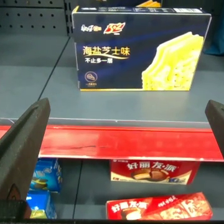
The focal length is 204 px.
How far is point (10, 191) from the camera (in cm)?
7.1
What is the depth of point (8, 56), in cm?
36.9
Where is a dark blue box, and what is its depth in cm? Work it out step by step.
Location: (137, 50)
Edges: (75, 47), (202, 46)
Size in the image = √((202 - 75)² + (47 - 46)²) = 127 px
Actual size ≈ 15.7 cm
Depth = focal length · actual size / size in the image = 204 · 15.7 / 127 = 25.2 cm
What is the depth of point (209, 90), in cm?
29.2
